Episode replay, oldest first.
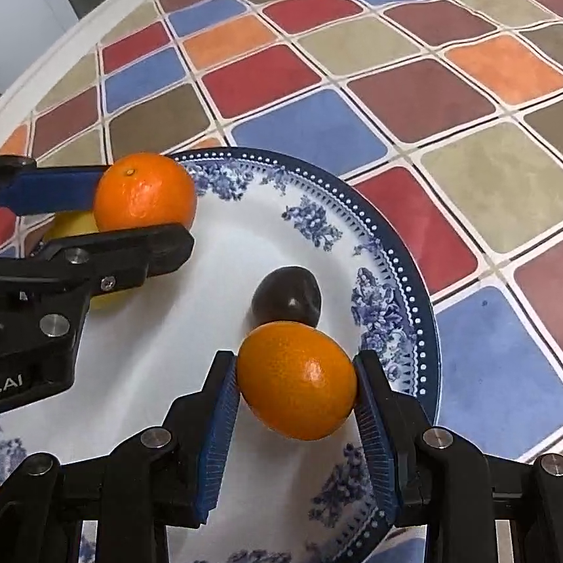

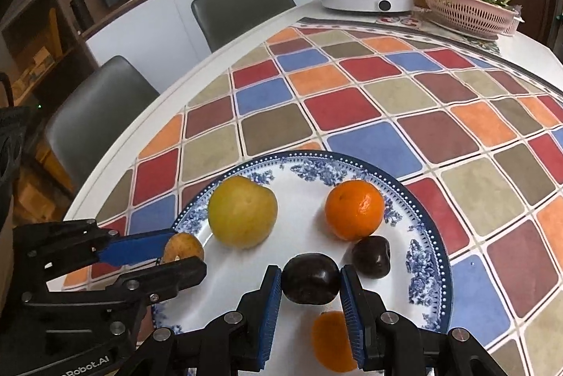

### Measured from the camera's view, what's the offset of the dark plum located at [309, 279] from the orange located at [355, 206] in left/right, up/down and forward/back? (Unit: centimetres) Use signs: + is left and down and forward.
[2.7, 3.5, -3.0]

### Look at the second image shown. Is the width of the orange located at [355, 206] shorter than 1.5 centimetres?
Nope

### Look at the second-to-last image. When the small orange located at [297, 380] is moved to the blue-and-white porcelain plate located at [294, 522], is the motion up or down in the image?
down

